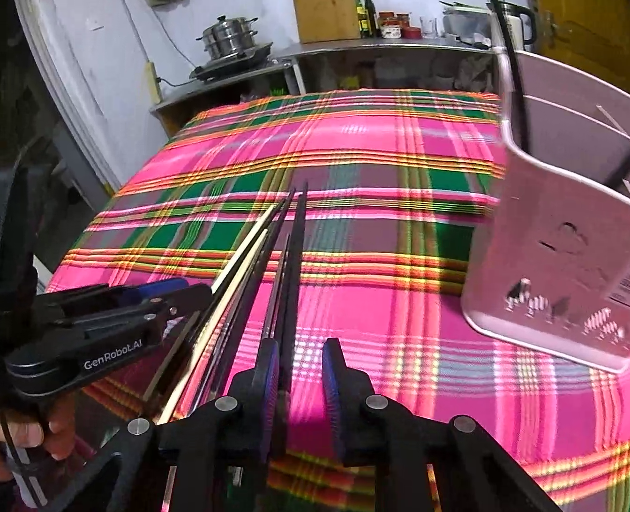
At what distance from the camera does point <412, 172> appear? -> Relative to the camera, point <412, 172> sits at a depth of 0.256 metres.
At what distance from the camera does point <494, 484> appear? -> Relative to the camera, point <494, 484> sits at a depth of 0.044 metres.
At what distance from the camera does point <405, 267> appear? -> Relative to the camera, point <405, 267> sits at a depth of 0.188 metres.
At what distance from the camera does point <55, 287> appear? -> Relative to the camera, point <55, 287> sits at a depth of 0.270 metres.
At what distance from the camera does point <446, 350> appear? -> Relative to the camera, point <446, 350> sits at a depth of 0.144 metres.
